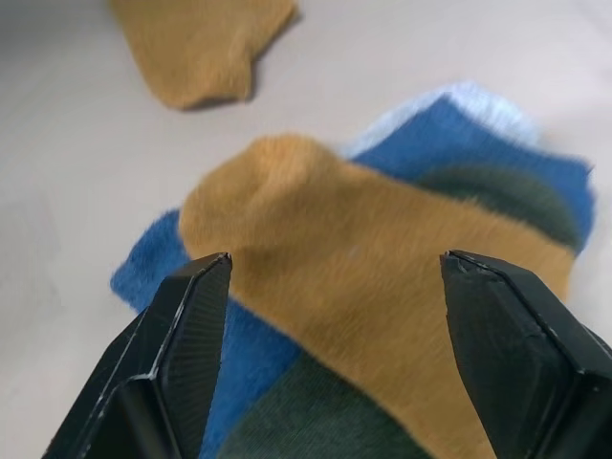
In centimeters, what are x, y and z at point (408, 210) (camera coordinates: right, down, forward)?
(3.7, -0.6, 12.9)

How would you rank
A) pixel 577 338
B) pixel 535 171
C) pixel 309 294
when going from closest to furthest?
pixel 577 338 → pixel 309 294 → pixel 535 171

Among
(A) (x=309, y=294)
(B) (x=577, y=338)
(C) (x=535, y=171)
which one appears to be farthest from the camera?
(C) (x=535, y=171)

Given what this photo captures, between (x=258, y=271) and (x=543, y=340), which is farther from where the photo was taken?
(x=258, y=271)

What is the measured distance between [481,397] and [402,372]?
0.034m

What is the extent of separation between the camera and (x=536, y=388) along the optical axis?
0.060m

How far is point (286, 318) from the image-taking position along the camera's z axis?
11.3 cm

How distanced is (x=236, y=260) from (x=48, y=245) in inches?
3.90

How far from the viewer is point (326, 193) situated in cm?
12.7

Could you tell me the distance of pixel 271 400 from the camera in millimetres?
112

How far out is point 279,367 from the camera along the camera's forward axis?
11.5cm

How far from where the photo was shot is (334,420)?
0.110 metres

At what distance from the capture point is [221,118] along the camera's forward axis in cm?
18.7

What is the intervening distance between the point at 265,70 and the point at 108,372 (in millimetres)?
177

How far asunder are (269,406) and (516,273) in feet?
0.255

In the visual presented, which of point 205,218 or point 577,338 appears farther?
point 205,218

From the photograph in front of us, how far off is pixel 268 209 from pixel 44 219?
4.43 inches

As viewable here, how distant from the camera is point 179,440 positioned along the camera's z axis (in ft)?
0.210

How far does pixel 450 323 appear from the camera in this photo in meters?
0.095

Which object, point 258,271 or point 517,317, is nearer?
point 517,317

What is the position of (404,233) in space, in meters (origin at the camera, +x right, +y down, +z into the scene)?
(0.034, 0.001, 0.125)

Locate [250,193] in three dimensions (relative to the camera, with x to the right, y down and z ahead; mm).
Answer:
(-17, -12, 126)
